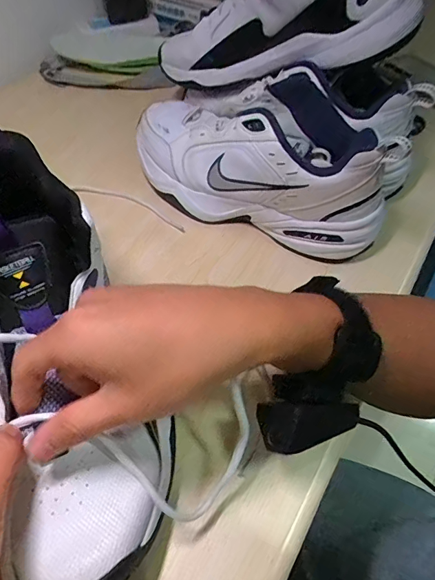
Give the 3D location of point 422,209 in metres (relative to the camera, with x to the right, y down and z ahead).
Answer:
(0.236, -0.093, 0.482)

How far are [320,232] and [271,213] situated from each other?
49 mm

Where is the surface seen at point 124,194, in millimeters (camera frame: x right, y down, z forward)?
(-102, -104, 458)

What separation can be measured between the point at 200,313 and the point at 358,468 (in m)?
0.42

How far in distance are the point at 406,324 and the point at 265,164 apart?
0.17 metres

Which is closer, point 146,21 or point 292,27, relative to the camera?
point 292,27

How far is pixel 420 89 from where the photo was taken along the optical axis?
0.38m

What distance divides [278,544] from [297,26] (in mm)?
425

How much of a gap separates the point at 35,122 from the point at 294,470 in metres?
0.51

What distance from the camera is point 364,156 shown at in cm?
32.8

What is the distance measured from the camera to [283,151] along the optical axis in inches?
13.54

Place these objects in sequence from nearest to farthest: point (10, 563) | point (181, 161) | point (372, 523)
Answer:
point (10, 563)
point (181, 161)
point (372, 523)

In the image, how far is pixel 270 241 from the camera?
0.42 m

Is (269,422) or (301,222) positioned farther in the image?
(301,222)

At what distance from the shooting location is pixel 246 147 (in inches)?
14.35

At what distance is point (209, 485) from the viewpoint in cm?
28.0

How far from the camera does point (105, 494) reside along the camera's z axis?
0.758ft

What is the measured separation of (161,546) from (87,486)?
6.7cm

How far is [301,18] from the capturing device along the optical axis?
14.94 inches

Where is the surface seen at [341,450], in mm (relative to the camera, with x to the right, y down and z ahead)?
(86, 111, 291)

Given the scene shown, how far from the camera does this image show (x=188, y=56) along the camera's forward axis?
0.46 m

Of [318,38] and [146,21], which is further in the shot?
[146,21]

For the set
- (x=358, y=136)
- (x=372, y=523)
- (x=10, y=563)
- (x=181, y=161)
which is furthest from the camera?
(x=372, y=523)
